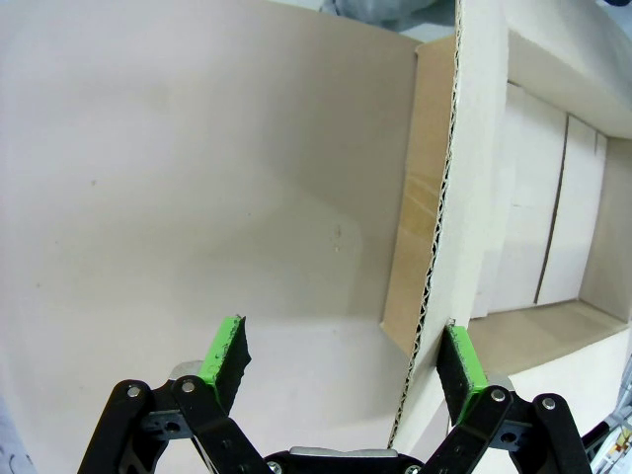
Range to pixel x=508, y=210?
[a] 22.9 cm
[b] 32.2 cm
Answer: b
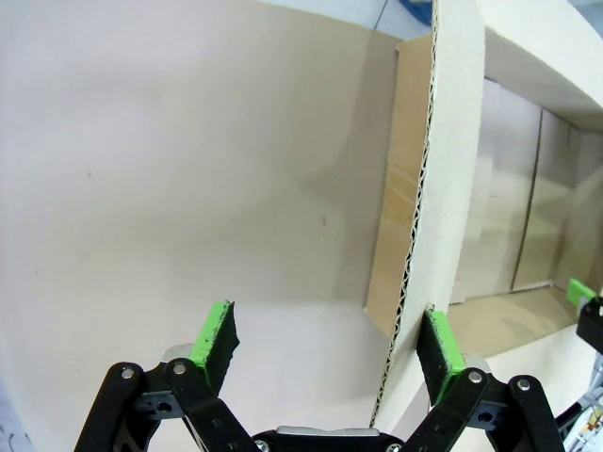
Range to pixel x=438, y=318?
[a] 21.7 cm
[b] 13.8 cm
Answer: b
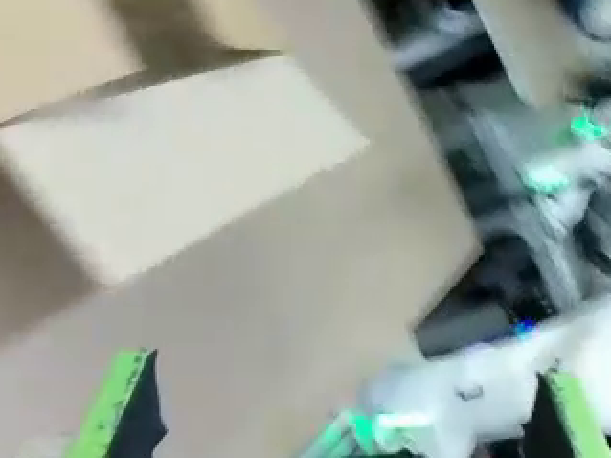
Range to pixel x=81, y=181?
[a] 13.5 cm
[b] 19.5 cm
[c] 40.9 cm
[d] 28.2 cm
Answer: c
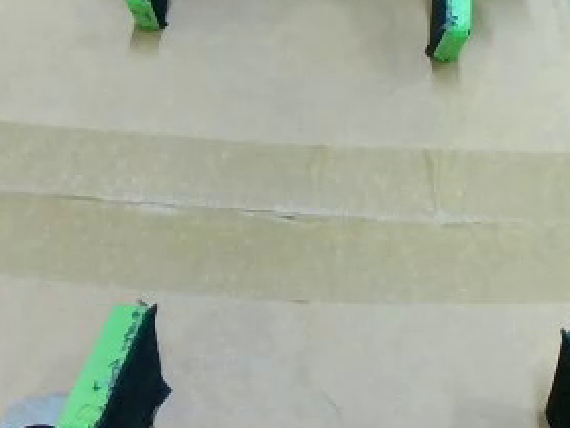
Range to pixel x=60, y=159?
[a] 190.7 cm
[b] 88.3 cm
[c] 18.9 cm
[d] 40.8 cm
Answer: c
